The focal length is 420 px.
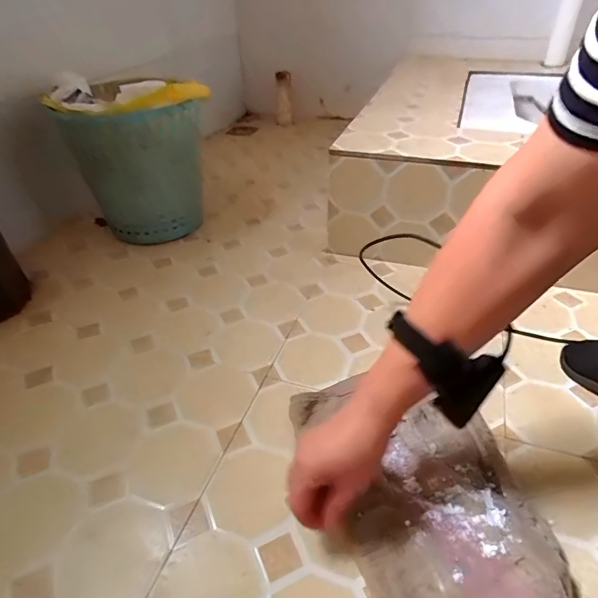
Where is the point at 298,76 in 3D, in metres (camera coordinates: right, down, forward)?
(-0.001, -0.757, 1.437)

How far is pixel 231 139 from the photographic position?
3.975 ft

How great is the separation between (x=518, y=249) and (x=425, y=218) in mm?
411

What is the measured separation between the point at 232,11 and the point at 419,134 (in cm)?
69.7

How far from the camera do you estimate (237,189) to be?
105.5 cm

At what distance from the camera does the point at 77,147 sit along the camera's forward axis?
663mm

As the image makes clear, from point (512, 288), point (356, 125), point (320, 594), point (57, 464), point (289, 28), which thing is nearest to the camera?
point (512, 288)

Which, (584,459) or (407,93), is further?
(407,93)

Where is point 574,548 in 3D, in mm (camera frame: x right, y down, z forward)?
(254, 230, 389)

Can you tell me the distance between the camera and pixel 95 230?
85.2 cm

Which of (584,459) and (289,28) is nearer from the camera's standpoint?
(584,459)

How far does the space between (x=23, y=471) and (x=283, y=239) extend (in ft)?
1.81

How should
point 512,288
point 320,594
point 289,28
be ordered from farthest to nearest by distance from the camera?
point 289,28 > point 320,594 > point 512,288

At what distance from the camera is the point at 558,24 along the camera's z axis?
3.617 feet

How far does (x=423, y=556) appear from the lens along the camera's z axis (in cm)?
38.0

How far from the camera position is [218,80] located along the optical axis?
4.471 ft

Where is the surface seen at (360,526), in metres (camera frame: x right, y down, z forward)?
(0.060, 0.223, 0.414)

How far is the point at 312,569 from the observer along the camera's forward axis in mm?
386

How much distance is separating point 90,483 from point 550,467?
49.5 cm

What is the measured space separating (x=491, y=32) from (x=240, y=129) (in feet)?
2.62

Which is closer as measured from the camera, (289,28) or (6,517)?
(6,517)

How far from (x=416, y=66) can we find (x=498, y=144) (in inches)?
23.94

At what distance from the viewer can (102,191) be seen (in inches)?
29.27
